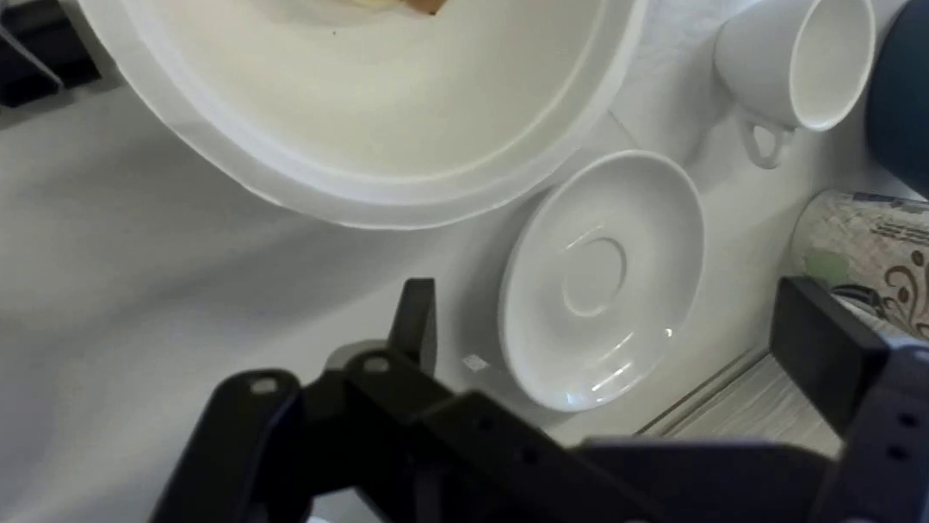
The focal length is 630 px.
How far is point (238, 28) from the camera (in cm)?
17.7
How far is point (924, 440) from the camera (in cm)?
8.7
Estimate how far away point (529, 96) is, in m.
0.208
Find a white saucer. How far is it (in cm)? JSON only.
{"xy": [606, 265], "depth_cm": 29.5}
